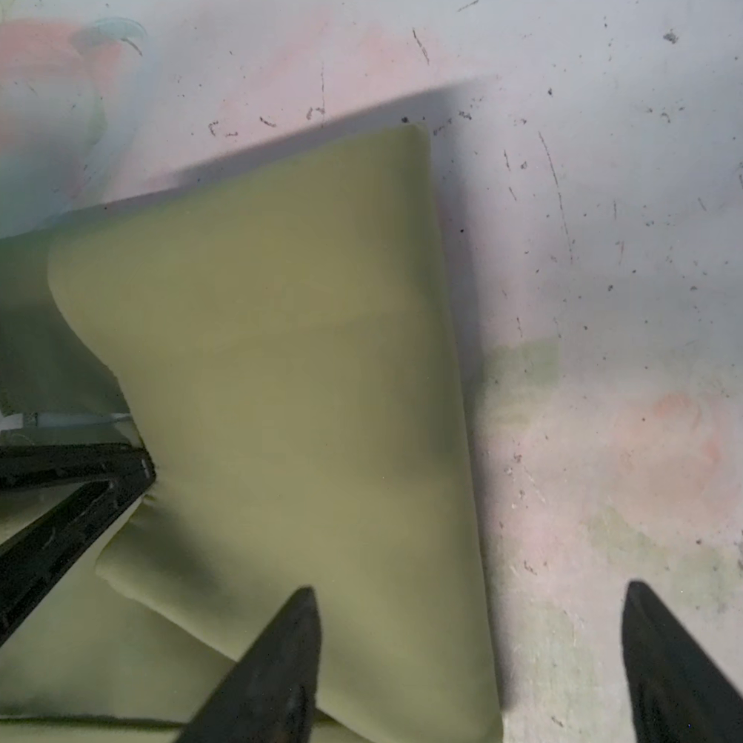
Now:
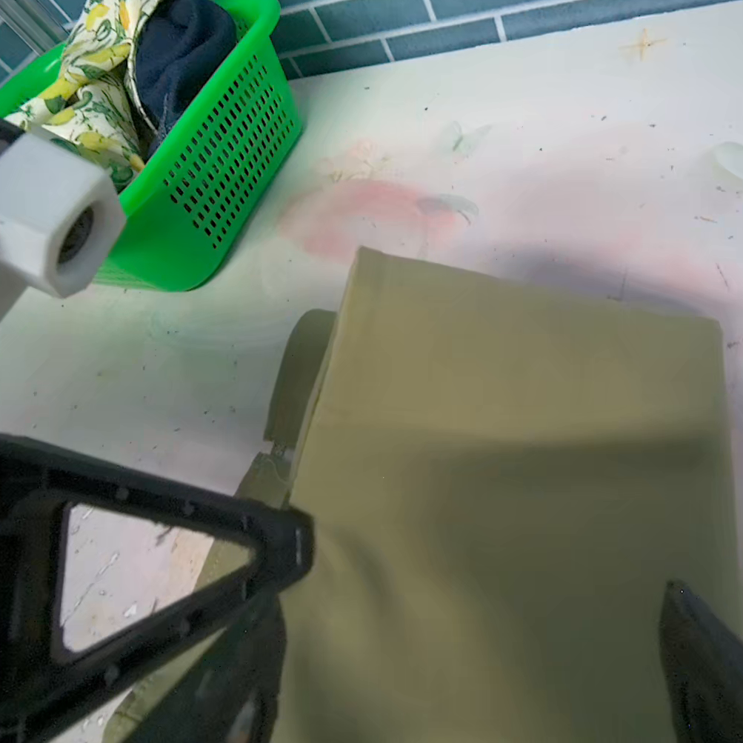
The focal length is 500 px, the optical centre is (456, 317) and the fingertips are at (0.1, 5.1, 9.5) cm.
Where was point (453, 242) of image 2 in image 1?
[129, 86]
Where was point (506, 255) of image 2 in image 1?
[191, 86]
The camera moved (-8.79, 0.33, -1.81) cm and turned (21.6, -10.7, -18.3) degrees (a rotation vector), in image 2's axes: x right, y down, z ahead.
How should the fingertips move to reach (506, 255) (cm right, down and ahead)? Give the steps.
Match in image 1: (191, 86)
Lens distortion: small
Corrected for the turn = (191, 86) rotated by (-21.6, 10.7, 18.3) degrees = (364, 249)
Shift in x = 364 - 506 = -142 px
Pixels from centre = 364 - 456 = -92 px
Depth = (focal length * move right - pixels from centre * move ahead) / shift = (500 * (-8.79) - (-92) * (-1.81)) / (-142) = (-4395 - 166.52) / (-142) = -4561.52 / (-142) = 32.1 cm
Right of the camera ~ 3.2 cm
Down from the camera ~ -3.8 cm
From the fingertips = (right, down, depth) - fingertips = (3.2, -3.8, 32.1) - (0.1, 5.1, 9.5) = (3.1, -8.9, 22.6) cm
Is that point where the fingertips would close? no
